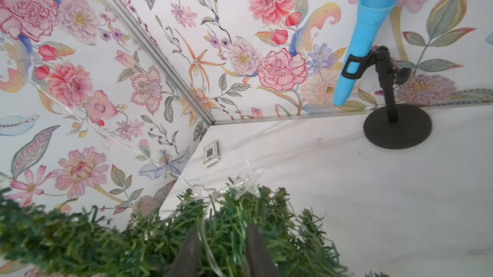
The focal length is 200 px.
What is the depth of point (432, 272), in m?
0.284
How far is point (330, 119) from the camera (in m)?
0.557
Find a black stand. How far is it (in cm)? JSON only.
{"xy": [398, 125], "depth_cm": 42.3}
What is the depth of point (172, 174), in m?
0.874
